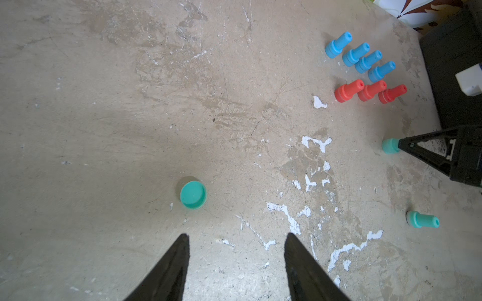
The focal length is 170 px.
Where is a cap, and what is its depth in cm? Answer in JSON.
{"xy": [193, 195], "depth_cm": 17.5}
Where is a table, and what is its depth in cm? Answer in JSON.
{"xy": [104, 104], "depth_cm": 16.5}
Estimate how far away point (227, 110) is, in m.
0.213
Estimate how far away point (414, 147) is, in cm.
27.6
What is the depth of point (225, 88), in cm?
21.9
